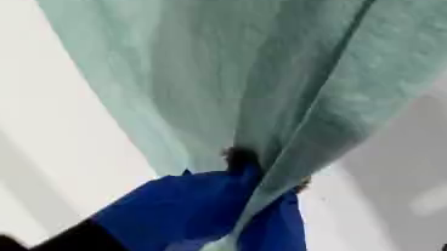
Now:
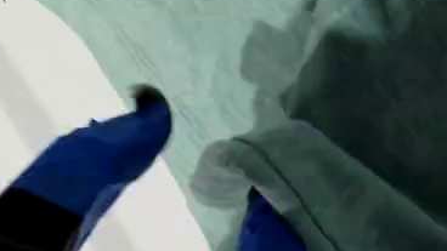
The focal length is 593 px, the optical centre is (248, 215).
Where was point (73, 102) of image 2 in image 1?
out of view
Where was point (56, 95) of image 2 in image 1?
out of view
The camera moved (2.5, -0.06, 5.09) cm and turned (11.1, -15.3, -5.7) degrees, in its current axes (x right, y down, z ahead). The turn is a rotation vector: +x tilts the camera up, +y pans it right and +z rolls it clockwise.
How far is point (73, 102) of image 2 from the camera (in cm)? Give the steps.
In image 1: out of view, so can't triangulate
Depth by eye ≈ 27.5 cm
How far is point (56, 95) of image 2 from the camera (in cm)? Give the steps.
In image 1: out of view, so can't triangulate
Depth by eye ≈ 28.2 cm
